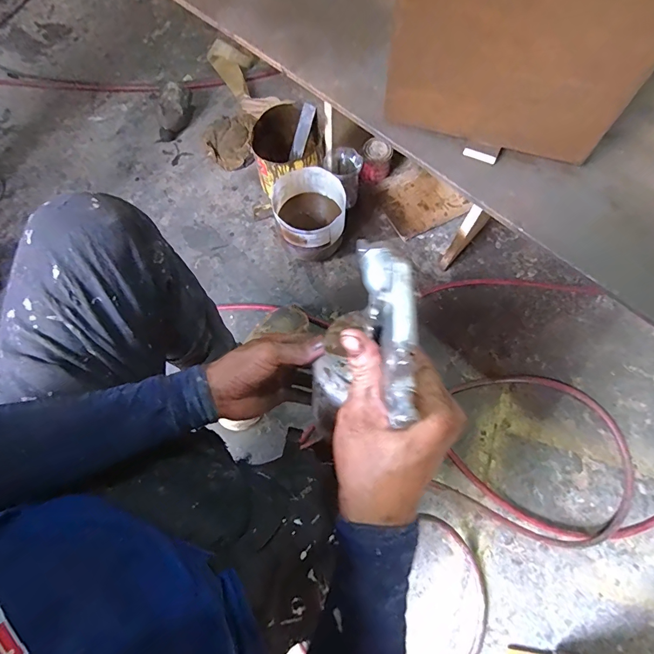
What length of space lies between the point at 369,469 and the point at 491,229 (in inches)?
33.48

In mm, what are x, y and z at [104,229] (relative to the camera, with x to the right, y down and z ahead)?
(-215, -94, 373)

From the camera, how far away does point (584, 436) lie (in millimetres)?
782

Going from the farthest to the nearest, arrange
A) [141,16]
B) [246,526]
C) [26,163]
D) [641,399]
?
[141,16]
[26,163]
[641,399]
[246,526]

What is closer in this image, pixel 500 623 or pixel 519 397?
pixel 500 623

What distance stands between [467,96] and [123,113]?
3.397 ft

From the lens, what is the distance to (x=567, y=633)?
2.232 feet

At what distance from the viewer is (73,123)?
106.6 cm

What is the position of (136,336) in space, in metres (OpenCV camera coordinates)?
(-0.211, 0.011, 0.427)

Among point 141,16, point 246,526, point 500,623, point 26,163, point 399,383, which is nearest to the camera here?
point 399,383

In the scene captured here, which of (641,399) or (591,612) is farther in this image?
(641,399)

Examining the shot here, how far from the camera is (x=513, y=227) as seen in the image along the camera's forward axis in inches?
18.35

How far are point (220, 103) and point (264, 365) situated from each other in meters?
0.995

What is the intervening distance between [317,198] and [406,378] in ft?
2.315

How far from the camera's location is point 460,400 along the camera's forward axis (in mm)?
799

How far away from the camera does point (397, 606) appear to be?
25.4cm

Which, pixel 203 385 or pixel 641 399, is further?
pixel 641 399

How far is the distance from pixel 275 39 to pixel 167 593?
27.55 inches

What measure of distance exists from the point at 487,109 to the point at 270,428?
0.647 meters

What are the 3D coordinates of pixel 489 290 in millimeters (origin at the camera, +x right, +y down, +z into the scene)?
(362, -81, 863)

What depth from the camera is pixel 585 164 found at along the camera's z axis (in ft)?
1.582

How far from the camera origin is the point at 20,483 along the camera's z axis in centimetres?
32.8

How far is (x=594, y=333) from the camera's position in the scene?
0.852m
